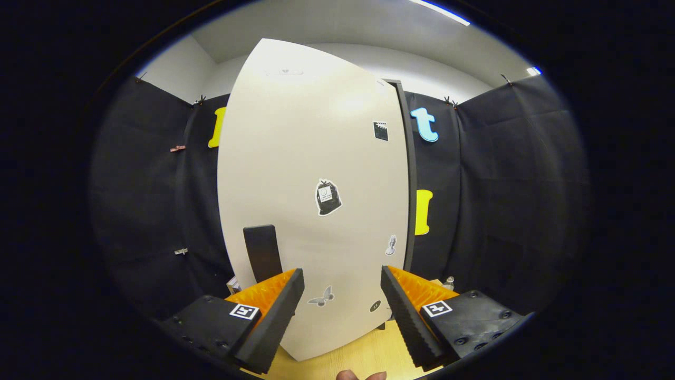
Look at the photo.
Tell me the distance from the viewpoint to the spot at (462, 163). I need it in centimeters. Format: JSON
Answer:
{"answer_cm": 102.2}
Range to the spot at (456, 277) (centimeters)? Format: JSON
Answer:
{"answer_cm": 99.0}
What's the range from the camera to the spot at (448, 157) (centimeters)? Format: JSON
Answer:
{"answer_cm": 100.6}
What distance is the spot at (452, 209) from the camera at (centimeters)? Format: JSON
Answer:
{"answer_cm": 103.5}
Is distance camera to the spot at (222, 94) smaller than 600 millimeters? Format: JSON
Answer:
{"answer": false}
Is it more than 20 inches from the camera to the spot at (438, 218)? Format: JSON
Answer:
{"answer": true}
